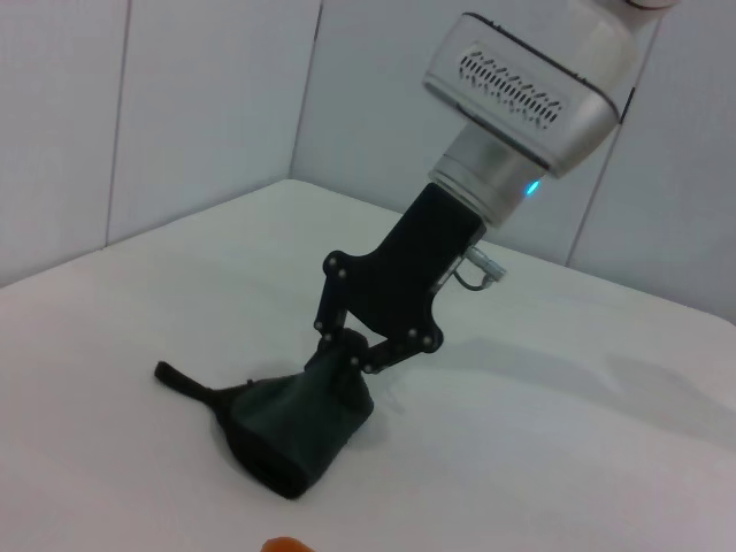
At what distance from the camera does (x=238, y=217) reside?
0.766m

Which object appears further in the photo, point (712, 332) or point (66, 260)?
point (712, 332)

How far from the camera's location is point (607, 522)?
43.8cm

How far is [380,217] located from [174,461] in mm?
537

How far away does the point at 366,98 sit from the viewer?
0.898m

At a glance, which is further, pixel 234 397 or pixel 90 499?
pixel 234 397

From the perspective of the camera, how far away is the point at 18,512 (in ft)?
1.112

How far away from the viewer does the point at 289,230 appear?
30.18 inches

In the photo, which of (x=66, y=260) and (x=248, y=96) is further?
(x=248, y=96)

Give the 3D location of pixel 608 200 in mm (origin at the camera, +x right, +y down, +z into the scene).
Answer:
(299, -95, 850)

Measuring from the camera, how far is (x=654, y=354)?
695mm

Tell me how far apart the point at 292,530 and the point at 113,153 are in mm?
364

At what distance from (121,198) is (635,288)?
611 mm

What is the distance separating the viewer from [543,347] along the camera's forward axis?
25.55 inches

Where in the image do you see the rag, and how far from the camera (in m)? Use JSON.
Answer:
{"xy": [293, 424], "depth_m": 0.416}

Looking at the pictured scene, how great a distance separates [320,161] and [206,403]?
55.5 centimetres

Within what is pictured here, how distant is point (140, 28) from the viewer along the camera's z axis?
0.564m

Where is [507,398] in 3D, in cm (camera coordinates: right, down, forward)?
(11.5, 9.3, 54.9)
